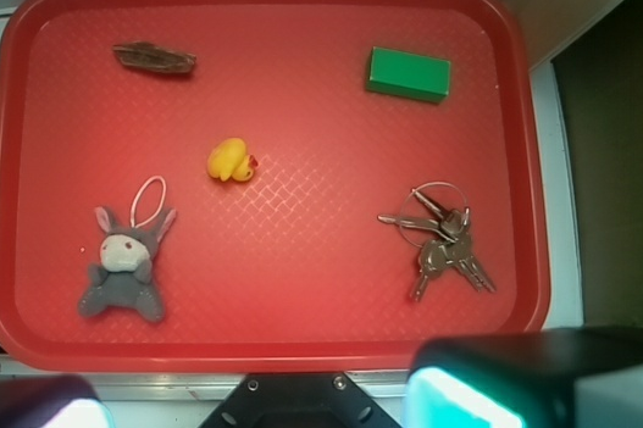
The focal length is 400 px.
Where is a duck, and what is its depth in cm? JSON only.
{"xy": [229, 160], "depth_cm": 27.7}
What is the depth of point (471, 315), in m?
0.286
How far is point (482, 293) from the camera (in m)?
0.287
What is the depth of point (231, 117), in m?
0.299
